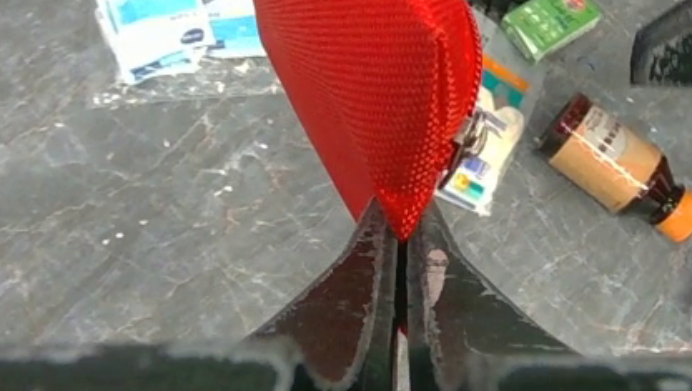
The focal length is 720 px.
point (468, 79) or point (90, 54) in front: point (468, 79)
point (486, 145) or point (305, 72) in front: point (305, 72)
distance camera to point (253, 59): 43 centimetres
distance point (305, 72) to point (486, 145): 30 centimetres
camera-to-point (22, 9) distance: 43 centimetres
3D distance between point (468, 79) and point (22, 9): 40 centimetres
point (651, 233) depth estimate: 42 centimetres
point (90, 54) / point (253, 59) distance: 9 centimetres
